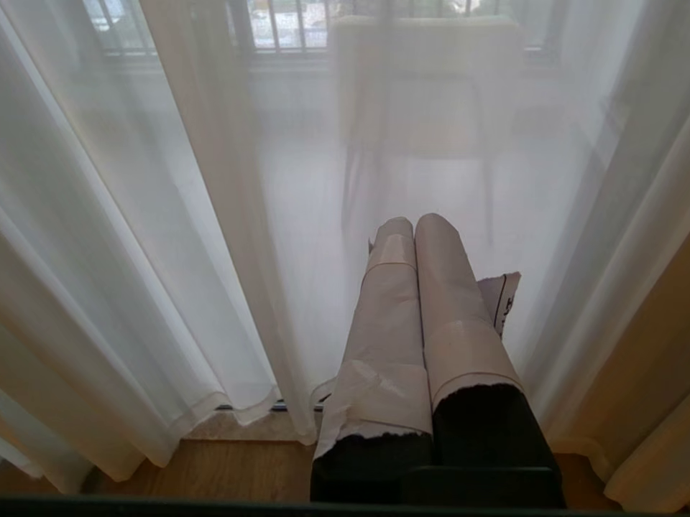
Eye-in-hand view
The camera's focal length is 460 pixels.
**Now find how far the spot at pixel (x=582, y=459) is from the spot at pixel (x=535, y=303). (in cm) Digits only.**
51.8

**Between the spot at pixel (x=66, y=441) and the spot at pixel (x=519, y=205), how far is it, in cm? Digits only.**
100.6

**Say the depth of the spot at pixel (x=233, y=421). (in cm) Digits only.**
122.2

**Compute the depth of the spot at pixel (x=519, y=205) in camera coordinates. (in cm) Digits only.**
77.6

**what is distance of the spot at pixel (x=582, y=459) to the camera
(in cm) Digits only.**
116.7

**Which sits further from the lens, the spot at pixel (x=66, y=441) or the spot at pixel (x=180, y=464)?**
spot at pixel (x=180, y=464)

